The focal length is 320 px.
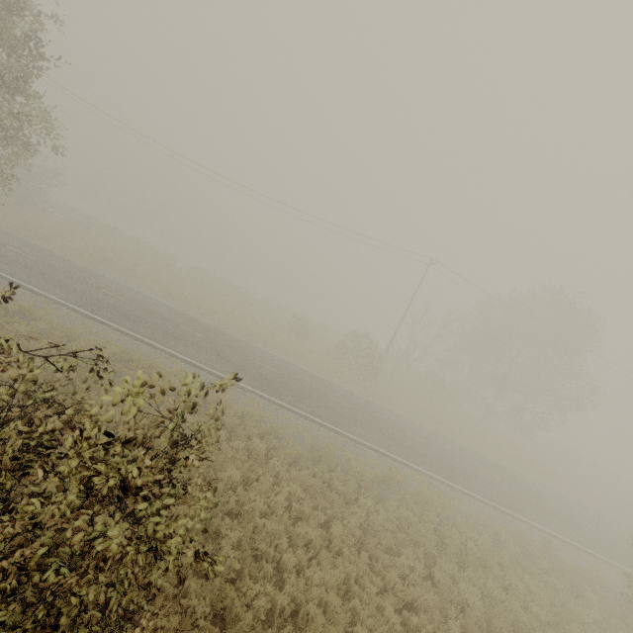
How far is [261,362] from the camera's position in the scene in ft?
63.9

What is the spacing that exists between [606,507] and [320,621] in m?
30.3

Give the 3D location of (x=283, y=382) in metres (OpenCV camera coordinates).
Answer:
(-1.89, 3.75, 18.03)

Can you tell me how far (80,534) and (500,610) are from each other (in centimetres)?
1112

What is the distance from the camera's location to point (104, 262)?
2511 centimetres

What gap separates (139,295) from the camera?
838 inches

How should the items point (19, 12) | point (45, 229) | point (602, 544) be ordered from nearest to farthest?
point (19, 12) < point (602, 544) < point (45, 229)

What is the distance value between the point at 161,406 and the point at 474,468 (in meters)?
17.8

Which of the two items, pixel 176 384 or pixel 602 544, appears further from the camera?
pixel 602 544

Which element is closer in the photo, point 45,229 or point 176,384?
point 176,384

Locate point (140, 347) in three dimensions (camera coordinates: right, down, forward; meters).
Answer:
(-8.19, 1.45, 14.76)

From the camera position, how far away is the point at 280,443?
12.5m

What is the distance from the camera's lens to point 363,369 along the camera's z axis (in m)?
26.4

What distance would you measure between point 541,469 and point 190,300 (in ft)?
106

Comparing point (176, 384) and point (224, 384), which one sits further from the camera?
point (176, 384)

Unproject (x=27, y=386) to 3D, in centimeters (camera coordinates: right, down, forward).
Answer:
(-366, 88, 401)

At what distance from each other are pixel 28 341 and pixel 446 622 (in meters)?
15.9

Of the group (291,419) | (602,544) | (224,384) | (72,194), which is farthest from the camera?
(72,194)

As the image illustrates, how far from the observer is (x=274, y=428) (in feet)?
41.7

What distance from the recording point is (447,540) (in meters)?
11.0

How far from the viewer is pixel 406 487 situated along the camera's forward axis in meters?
13.7

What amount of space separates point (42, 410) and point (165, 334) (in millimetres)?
13502
